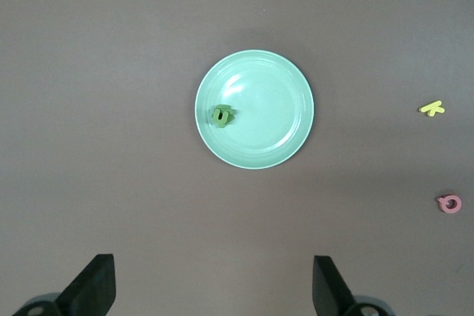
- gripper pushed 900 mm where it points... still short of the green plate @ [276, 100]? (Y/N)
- N.
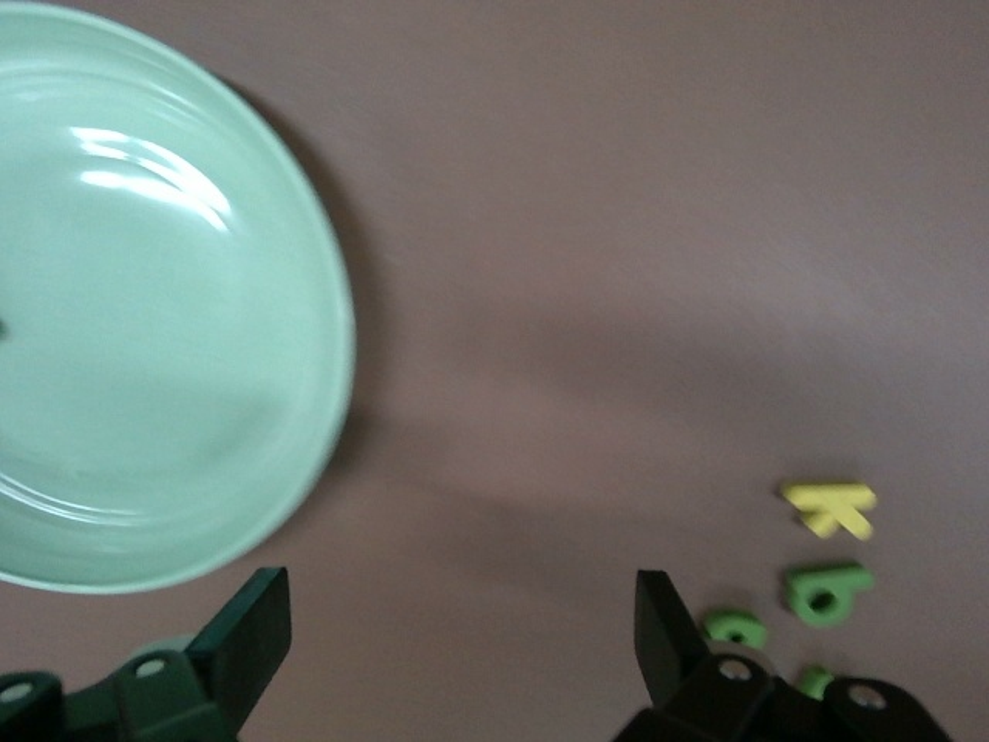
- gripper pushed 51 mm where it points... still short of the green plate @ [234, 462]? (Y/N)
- Y.
